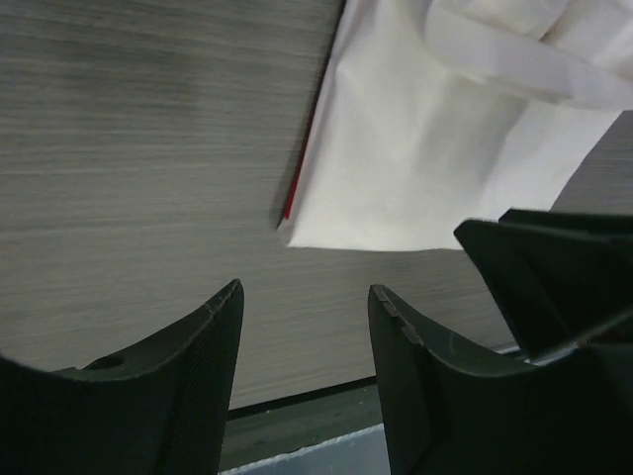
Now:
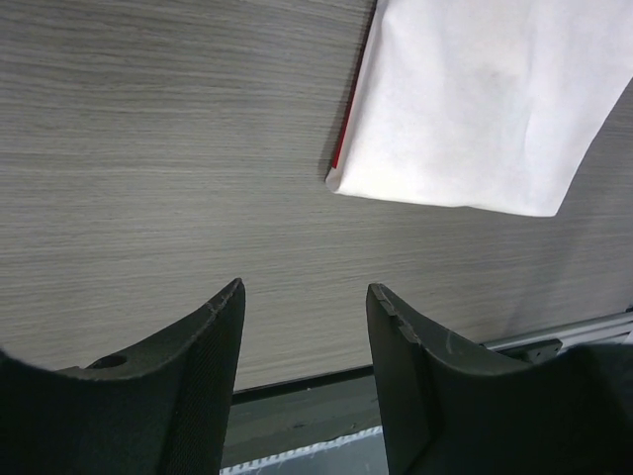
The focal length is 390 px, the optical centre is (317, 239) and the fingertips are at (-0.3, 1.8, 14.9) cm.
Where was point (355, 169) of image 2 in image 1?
[308, 217]
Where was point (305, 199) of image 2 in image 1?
[257, 246]
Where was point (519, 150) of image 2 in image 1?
[477, 204]
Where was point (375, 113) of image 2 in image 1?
[329, 165]
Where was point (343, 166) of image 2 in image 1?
[296, 215]
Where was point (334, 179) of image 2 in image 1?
[287, 227]
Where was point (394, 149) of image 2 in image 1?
[348, 199]
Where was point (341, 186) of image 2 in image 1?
[294, 233]
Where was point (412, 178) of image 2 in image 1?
[369, 225]
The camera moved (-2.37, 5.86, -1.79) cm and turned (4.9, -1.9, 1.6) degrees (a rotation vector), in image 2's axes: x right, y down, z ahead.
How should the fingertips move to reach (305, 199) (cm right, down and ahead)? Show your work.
Same point in image 1: (257, 246)
Lens distortion: small
Corrected for the turn = (257, 246) rotated by (-4.9, 1.9, -1.6) degrees = (271, 281)
Disparity in y = 281 - 199 = 82 px
Pixels from centre = 281 - 239 = 42 px
Depth = (focal length · move down - pixels from centre · move ahead) / disparity = (390 · 5.86 - 42 · (-1.79)) / 82 = (2285.4 - (-75.18)) / 82 = 2360.58 / 82 = 28.8 cm
Right of the camera = (x - centre x) · depth / focal length = (305 - 317) · 28.8 / 390 = -0.9 cm
Down from the camera = (y - centre y) · depth / focal length = (199 - 239) · 28.8 / 390 = -3.0 cm
Offset = (right, down, depth) - fingertips = (-0.9, -3.0, 28.8) - (-0.3, 1.8, 14.9) = (-0.6, -4.8, 13.9) cm
Between the fingers? no
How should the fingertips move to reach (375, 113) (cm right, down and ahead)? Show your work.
Same point in image 1: (329, 165)
Lens distortion: small
Corrected for the turn = (329, 165) rotated by (-4.9, 1.9, -1.6) degrees = (340, 199)
Disparity in y = 199 - 113 = 86 px
Pixels from centre = 199 - 239 = -40 px
Depth = (focal length · move down - pixels from centre · move ahead) / disparity = (390 · 5.86 - (-40) · (-1.79)) / 86 = (2285.4 - 71.6) / 86 = 2213.8 / 86 = 25.7 cm
Right of the camera = (x - centre x) · depth / focal length = (375 - 317) · 25.7 / 390 = 3.8 cm
Down from the camera = (y - centre y) · depth / focal length = (113 - 239) · 25.7 / 390 = -8.3 cm
Offset = (right, down, depth) - fingertips = (3.8, -8.3, 25.7) - (-0.3, 1.8, 14.9) = (4.1, -10.1, 10.8) cm
Between the fingers? no
